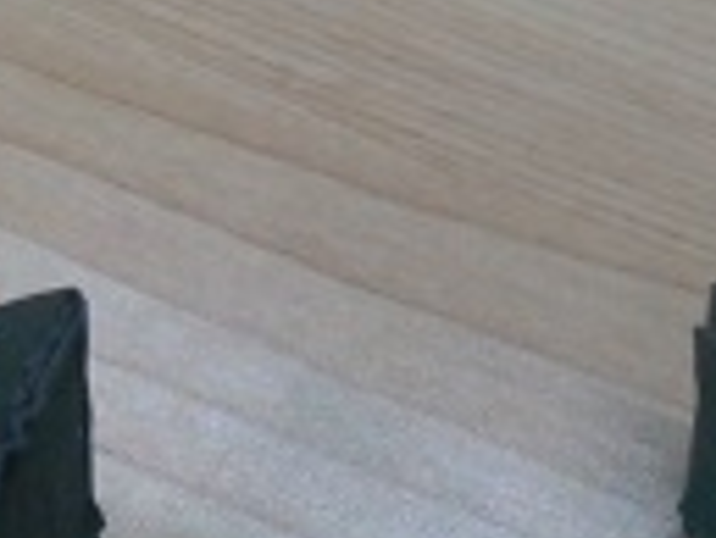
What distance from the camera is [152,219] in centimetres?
13.7

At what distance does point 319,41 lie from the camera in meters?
0.149

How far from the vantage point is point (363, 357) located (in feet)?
0.404

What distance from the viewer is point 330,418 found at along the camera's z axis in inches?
4.71

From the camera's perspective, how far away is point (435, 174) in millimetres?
135

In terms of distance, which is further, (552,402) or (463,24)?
(463,24)

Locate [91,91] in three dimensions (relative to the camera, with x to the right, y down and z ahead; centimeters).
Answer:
(-3.3, -2.2, 14.9)

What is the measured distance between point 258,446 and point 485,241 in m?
0.033

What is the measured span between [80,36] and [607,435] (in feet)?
0.278

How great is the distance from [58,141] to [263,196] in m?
0.028

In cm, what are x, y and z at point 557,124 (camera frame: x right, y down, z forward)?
(2.2, -1.6, 13.7)

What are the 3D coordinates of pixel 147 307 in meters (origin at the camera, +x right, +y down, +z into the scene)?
(-0.023, 0.004, 0.130)

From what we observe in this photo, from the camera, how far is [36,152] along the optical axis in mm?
145

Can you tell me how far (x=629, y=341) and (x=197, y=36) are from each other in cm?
6.7

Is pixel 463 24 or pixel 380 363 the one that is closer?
pixel 380 363

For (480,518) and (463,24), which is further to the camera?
(463,24)

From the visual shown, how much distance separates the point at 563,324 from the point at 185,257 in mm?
42

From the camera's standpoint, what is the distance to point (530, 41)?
144mm

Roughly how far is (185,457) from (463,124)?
0.049 meters

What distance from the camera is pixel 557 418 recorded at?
0.117 metres

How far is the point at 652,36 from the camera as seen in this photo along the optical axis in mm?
142
